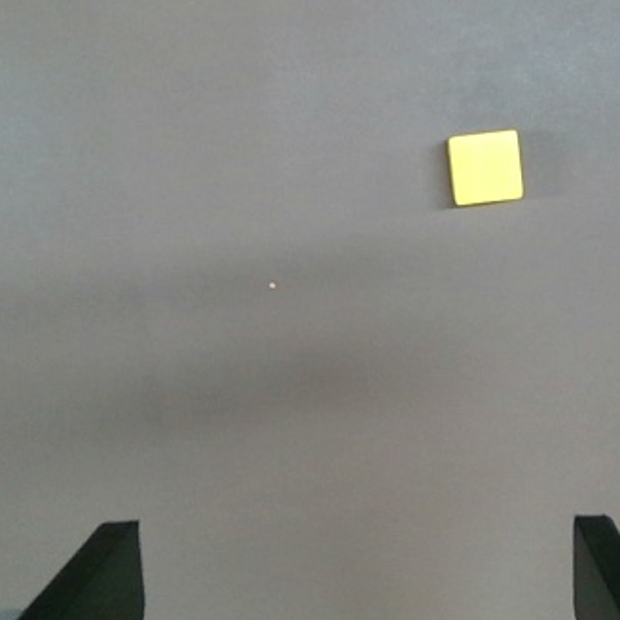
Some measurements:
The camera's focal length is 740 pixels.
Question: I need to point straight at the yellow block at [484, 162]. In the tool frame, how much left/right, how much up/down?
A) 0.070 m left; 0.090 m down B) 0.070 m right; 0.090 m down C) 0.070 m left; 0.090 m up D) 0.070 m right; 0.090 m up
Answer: D

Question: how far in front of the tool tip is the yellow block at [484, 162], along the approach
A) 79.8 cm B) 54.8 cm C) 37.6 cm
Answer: C

